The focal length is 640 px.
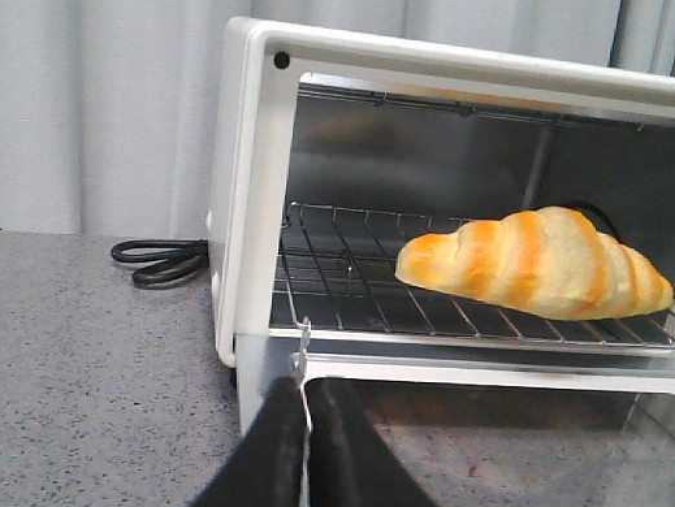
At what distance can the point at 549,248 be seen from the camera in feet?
1.114

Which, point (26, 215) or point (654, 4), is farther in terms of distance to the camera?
point (654, 4)

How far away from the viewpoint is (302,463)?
0.096m

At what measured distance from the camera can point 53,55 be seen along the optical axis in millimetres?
515

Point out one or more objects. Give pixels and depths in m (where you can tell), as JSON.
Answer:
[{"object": "bread", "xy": [535, 264], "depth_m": 0.336}, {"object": "black cord", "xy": [161, 264]}, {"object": "rack", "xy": [350, 282]}]

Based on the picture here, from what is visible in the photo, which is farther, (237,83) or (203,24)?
(203,24)

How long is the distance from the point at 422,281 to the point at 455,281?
0.018 meters

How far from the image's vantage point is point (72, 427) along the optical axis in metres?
0.321

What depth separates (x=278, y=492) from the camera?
73mm

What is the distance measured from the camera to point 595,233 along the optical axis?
35.3 centimetres

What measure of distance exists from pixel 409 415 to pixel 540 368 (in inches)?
3.13

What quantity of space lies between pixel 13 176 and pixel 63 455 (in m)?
0.328

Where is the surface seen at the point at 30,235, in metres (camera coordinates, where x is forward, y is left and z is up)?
(0.556, 0.271, 0.016)

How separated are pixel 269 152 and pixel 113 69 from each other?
0.985 ft

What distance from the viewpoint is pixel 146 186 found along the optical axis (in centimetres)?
58.3

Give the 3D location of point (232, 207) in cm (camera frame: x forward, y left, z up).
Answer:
(31.8, 5.3, 2.3)

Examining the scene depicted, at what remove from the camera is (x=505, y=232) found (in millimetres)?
348

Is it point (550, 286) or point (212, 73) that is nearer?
point (550, 286)
